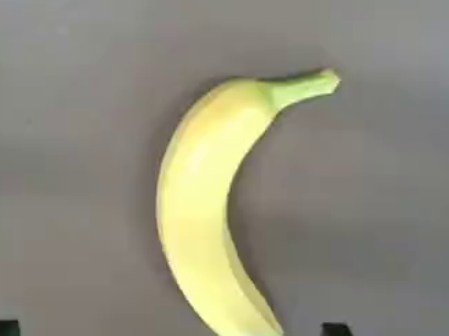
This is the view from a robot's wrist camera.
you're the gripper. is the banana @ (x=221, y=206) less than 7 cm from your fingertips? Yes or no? no
